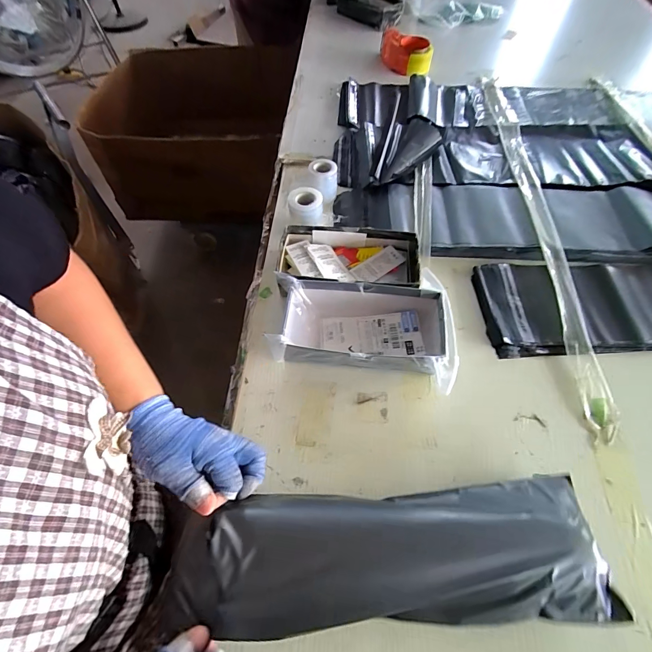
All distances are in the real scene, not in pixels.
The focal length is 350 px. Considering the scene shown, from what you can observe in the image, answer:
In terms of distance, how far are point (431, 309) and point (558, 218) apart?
0.29 metres

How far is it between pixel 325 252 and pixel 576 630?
539 mm

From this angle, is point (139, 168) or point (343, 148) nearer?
point (343, 148)

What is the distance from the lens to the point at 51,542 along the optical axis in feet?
0.62

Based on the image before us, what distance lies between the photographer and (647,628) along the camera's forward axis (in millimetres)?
339

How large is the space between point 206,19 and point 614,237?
2670 mm

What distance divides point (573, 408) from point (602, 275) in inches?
9.18

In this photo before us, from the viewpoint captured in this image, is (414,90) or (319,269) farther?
(414,90)

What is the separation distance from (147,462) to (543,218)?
657 millimetres

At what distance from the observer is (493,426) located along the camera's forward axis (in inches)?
17.71

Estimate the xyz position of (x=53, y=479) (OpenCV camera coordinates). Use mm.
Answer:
(-152, 86, 194)

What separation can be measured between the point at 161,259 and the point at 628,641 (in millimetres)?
1746

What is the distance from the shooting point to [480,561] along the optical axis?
31.9 centimetres

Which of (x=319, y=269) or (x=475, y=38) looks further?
(x=475, y=38)

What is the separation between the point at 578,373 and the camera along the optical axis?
1.548 feet

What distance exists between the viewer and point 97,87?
2.00 meters

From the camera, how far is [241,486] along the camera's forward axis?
336 mm

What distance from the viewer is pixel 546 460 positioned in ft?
1.39

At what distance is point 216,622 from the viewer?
11.71 inches

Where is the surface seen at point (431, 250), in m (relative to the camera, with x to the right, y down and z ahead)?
(0.179, -0.127, 0.587)

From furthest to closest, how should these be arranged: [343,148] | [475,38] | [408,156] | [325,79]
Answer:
1. [475,38]
2. [325,79]
3. [343,148]
4. [408,156]

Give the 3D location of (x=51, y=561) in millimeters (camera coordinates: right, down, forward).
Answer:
(-149, 128, 189)

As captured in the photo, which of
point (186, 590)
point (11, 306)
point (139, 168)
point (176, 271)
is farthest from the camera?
point (176, 271)
